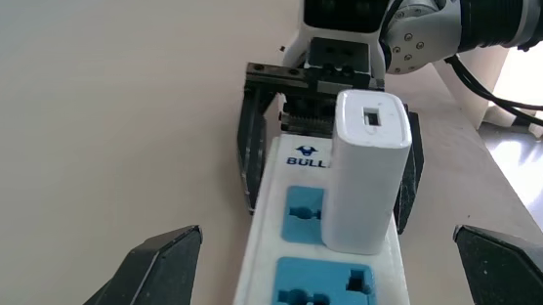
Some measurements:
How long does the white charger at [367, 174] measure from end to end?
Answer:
2.3 in
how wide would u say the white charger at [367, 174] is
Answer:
0.9 in
